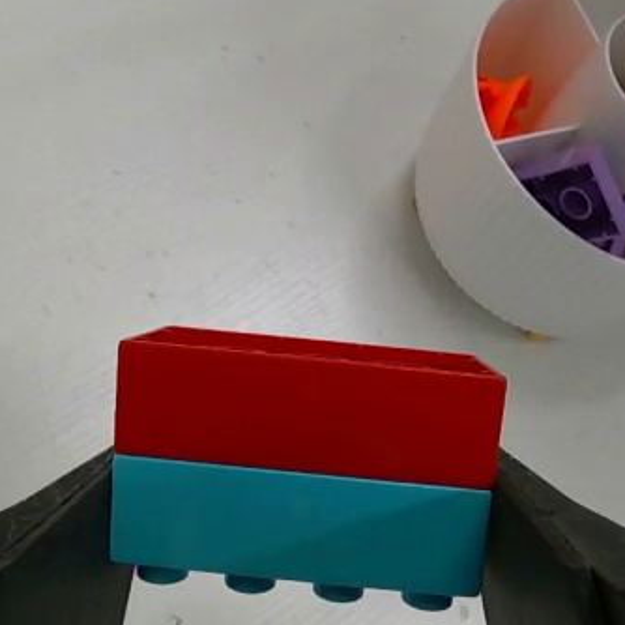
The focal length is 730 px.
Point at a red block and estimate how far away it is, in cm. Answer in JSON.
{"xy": [311, 406], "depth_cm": 12.1}
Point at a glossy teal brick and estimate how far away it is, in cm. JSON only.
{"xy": [240, 521], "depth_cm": 12.3}
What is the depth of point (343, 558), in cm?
12.4
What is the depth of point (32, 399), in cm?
29.7
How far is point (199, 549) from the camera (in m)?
0.124
